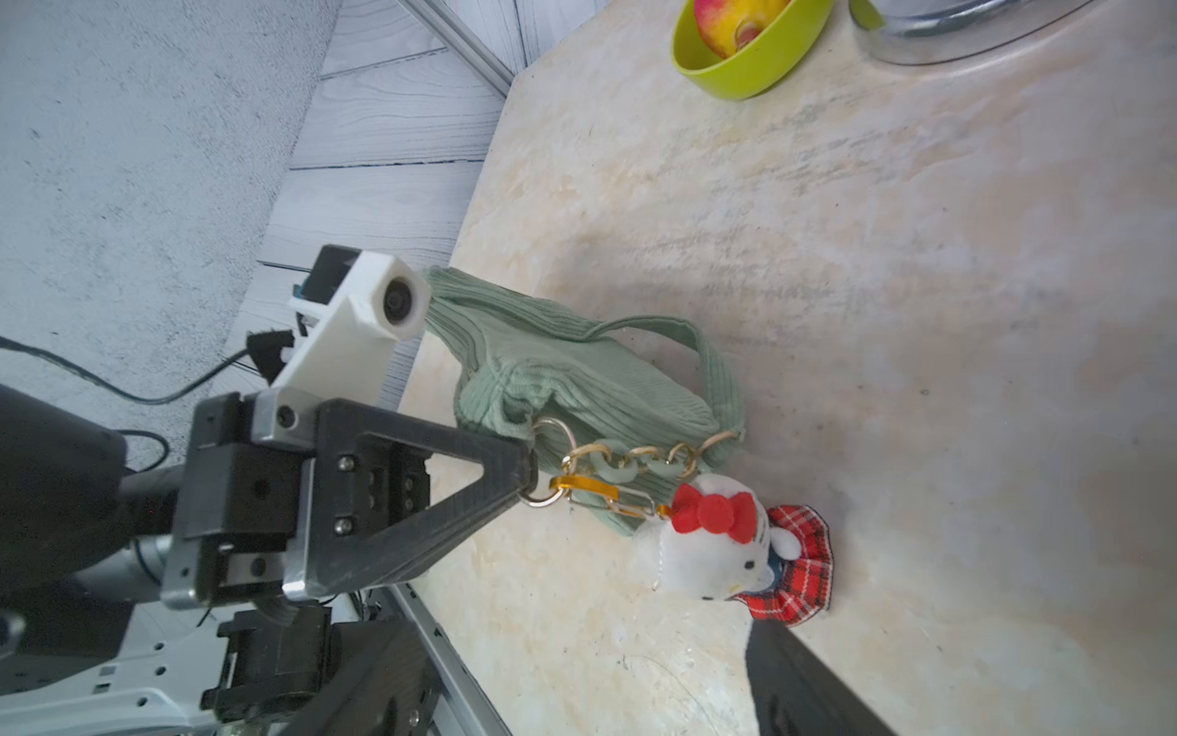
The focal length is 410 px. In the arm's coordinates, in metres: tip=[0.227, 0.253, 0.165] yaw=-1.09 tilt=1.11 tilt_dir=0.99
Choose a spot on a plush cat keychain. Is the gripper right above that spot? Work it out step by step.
Plush cat keychain: at (706, 554)
Where the gripper would land: (793, 610)
Error right in the picture ≈ -0.006 m
Error up in the picture ≈ 0.019 m
Picture right, in the arm's axes = (cos(yaw), sin(yaw)) = (cos(-1.09), sin(-1.09)) = (0.462, -0.887)
Picture up, in the arm's axes = (-sin(yaw), cos(yaw)) = (0.887, 0.462)
Move = error right × picture right + error up × picture up = -0.006 × (0.462, -0.887) + 0.019 × (0.887, 0.462) = (0.014, 0.014) m
Goal = tip + move = (0.227, 0.253) + (0.014, 0.014) = (0.241, 0.267) m
Length of the move = √(0.014² + 0.014²) = 0.01980 m
Lined up (within 0.02 m)? 0.01980 < 0.02, so yes
